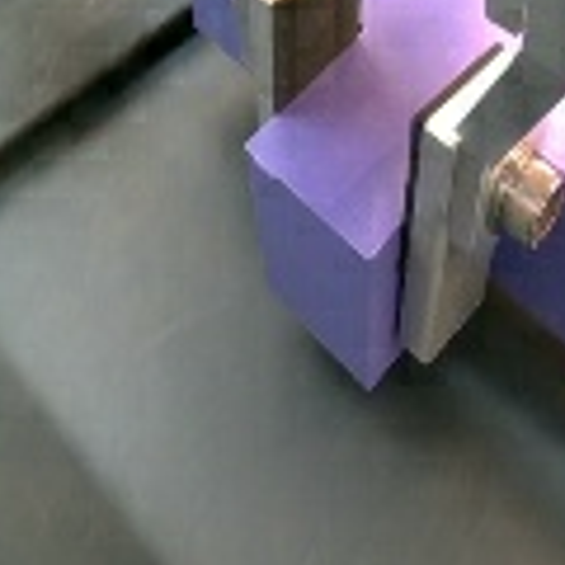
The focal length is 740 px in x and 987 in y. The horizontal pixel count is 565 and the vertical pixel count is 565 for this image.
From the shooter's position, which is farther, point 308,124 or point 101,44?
point 101,44

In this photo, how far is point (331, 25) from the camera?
0.494ft

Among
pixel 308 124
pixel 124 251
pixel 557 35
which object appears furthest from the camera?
pixel 124 251

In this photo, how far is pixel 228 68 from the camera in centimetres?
22.0

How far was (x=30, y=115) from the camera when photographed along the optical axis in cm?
20.1

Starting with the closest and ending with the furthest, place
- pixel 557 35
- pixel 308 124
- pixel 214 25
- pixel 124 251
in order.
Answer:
pixel 557 35, pixel 308 124, pixel 124 251, pixel 214 25

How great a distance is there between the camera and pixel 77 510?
0.128 metres

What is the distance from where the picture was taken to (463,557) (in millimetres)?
132

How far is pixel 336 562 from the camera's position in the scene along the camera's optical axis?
134 mm

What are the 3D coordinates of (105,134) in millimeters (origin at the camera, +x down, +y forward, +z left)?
(-30, 209, 48)

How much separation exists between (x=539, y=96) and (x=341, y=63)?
2.00 inches

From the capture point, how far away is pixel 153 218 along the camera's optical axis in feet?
0.620

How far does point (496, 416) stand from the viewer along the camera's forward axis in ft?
0.483

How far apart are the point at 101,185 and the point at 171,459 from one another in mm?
70

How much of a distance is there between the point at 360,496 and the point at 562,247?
2.10 inches

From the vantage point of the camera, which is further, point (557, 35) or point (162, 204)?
point (162, 204)

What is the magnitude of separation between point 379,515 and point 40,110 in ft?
0.407

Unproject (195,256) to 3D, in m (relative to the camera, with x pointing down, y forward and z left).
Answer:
(-0.004, 0.180, 0.021)

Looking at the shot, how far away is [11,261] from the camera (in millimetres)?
186

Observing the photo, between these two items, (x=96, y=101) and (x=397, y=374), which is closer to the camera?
(x=397, y=374)

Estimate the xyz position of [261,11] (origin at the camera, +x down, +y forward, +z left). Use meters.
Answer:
(-0.037, 0.141, 0.004)

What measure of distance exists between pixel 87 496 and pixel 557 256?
0.096 meters
